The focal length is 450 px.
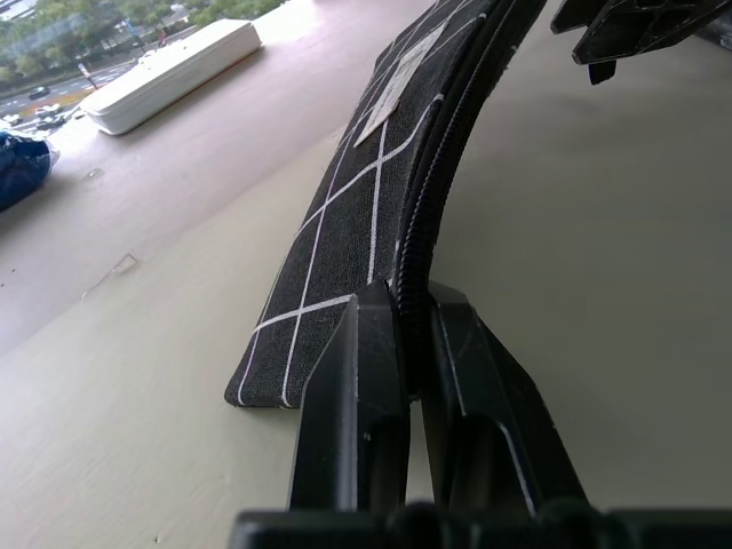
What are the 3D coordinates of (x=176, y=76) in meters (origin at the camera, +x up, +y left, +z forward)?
(0.182, 0.175, 0.408)

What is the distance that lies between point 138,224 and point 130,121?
0.16 meters

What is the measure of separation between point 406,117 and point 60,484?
18.9cm

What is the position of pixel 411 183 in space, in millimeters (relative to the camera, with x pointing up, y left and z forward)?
(18, -8, 89)

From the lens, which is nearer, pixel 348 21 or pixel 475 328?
pixel 475 328

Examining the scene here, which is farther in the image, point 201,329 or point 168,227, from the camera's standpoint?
point 168,227

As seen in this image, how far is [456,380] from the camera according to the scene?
65mm

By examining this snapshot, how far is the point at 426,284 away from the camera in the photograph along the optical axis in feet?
0.27

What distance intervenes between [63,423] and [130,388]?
3.2 cm

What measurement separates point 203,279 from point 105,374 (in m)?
0.06

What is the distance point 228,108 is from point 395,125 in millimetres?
316

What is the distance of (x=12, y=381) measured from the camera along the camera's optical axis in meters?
0.23

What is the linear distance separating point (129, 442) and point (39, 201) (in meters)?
0.32

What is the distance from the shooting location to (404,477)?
2.59 inches

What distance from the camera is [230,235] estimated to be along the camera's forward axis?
0.847 ft

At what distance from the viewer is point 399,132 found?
130 millimetres

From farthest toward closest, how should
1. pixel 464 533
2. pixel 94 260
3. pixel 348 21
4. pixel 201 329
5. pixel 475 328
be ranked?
1. pixel 348 21
2. pixel 94 260
3. pixel 201 329
4. pixel 475 328
5. pixel 464 533

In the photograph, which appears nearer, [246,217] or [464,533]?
[464,533]

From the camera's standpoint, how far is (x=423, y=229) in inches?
3.33

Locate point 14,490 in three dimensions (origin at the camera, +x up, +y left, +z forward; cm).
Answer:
(-8.7, 14.2, 17.8)

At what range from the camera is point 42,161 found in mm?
373

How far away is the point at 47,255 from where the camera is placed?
12.14 inches

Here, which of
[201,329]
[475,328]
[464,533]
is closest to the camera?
[464,533]
